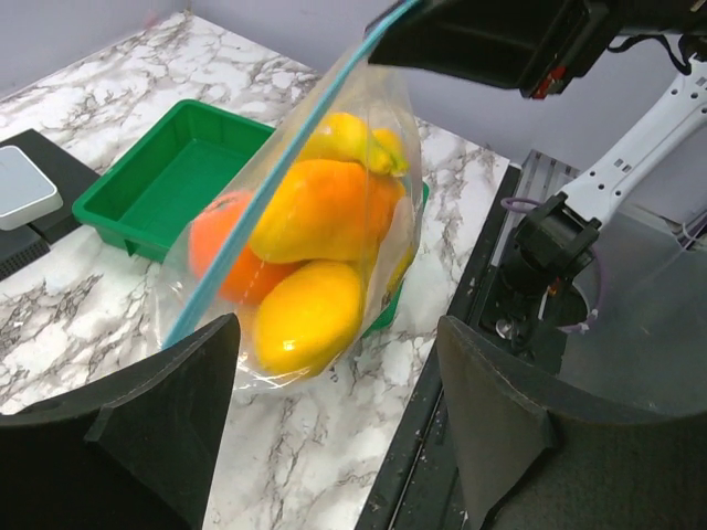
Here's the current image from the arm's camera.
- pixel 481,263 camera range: 62.2 cm
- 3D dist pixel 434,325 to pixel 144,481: 48.5 cm
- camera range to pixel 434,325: 54.6 cm
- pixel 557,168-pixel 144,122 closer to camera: pixel 144,122
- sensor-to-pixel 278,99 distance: 75.0 cm
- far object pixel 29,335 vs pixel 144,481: pixel 29,335
